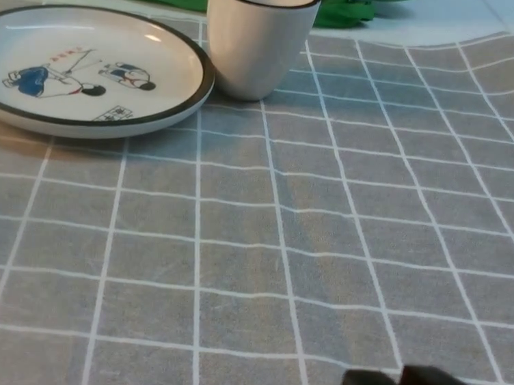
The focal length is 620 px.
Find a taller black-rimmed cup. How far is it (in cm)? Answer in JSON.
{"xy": [260, 25], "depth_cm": 42.5}
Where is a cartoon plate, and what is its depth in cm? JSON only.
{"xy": [77, 72], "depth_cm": 46.8}
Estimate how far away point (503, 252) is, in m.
0.375
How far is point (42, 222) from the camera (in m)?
0.345
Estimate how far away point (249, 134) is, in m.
0.443
